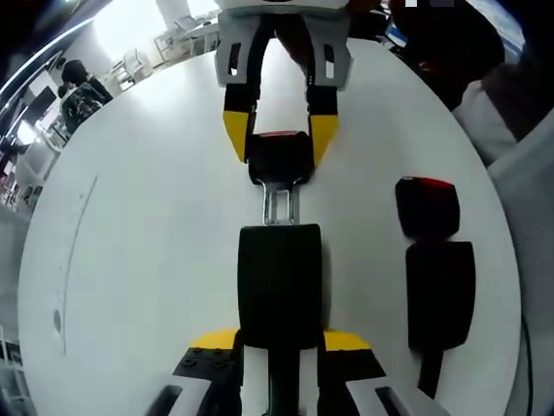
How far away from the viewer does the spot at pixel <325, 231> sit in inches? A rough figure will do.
6 inches
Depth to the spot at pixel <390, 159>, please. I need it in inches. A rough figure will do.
7 inches
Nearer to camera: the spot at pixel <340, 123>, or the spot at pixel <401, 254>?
the spot at pixel <401, 254>
